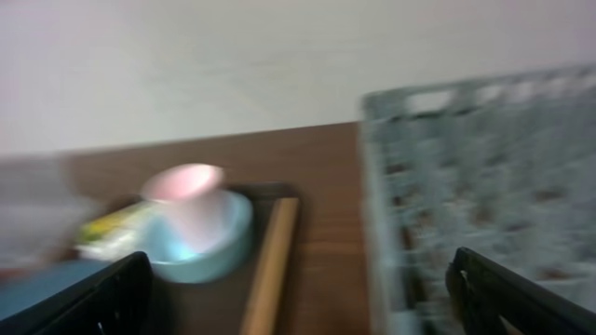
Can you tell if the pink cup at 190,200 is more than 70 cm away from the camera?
no
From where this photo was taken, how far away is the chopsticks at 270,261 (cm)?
That's 32.3 cm.
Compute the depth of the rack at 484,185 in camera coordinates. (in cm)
35.4 cm or so.
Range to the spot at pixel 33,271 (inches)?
Around 15.0 in.
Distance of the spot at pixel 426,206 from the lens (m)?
I'd estimate 0.334 m.
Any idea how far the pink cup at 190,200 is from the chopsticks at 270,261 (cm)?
10.6 cm or so.
